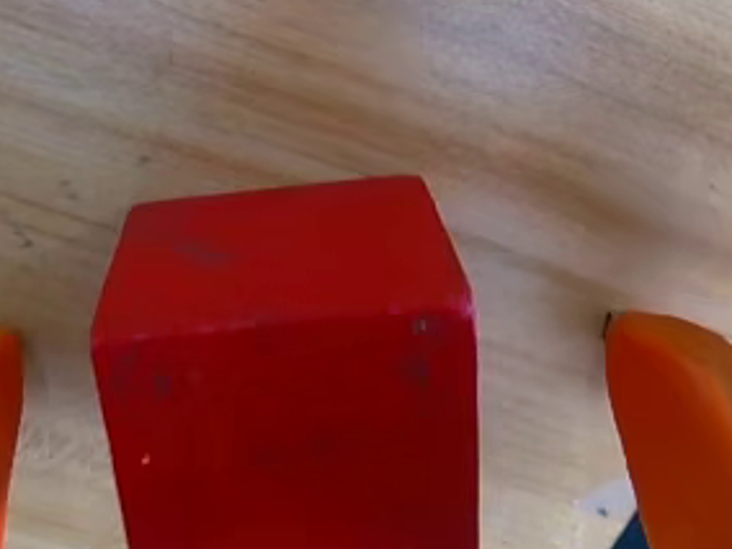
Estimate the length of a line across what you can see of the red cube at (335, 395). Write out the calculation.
Physical span ≈ 3.9 cm
Edges: (100, 412), (478, 385)
Apparent span = √((478 − 100)² + (412 − 385)²) = 379 px
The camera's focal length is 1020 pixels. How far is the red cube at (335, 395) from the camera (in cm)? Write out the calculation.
Distance = focal length × physical span / apparent span = 1020 × 3.9 / 379 = 10.5 cm
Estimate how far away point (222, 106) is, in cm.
13.3
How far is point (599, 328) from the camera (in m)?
0.148
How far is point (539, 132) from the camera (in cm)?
13.5
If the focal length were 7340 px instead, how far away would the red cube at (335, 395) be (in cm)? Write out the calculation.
Distance = focal length × physical span / apparent span = 7340 × 3.9 / 379 = 75.5 cm
